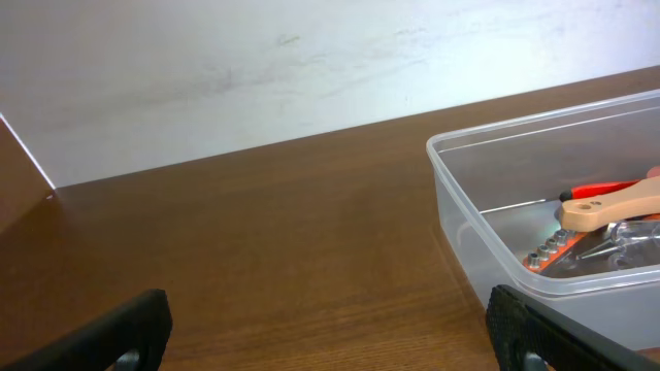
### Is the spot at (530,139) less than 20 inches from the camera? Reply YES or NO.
YES

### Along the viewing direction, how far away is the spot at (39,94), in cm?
55.9

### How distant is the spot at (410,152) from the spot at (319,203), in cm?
16.8

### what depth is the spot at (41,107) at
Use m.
0.569

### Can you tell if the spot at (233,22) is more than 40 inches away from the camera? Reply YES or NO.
NO

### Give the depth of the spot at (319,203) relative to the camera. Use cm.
43.8

